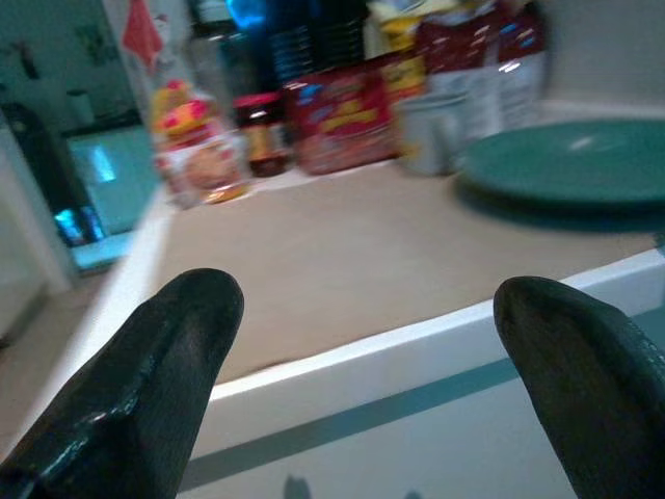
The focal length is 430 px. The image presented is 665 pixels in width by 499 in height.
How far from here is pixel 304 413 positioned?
212 millimetres

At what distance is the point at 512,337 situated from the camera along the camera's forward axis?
0.096m

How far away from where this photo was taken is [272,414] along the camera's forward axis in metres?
0.206

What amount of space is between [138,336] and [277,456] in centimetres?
19.6

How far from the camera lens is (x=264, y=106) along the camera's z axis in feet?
1.762

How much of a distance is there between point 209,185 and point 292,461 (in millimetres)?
333

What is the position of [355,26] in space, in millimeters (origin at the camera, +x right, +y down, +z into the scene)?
(28, -359, 668)

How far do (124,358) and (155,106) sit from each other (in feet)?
1.543

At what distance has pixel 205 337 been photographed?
0.265ft

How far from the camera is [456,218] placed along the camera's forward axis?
0.346 m

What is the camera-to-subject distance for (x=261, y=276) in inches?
12.09

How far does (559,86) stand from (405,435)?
0.508 metres

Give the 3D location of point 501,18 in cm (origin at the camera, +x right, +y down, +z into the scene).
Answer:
(20.2, -29.0, 51.9)

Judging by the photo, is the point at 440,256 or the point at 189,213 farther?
the point at 189,213

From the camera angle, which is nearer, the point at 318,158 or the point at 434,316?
the point at 434,316

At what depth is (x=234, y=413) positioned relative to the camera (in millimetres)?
200

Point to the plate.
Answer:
(567, 156)
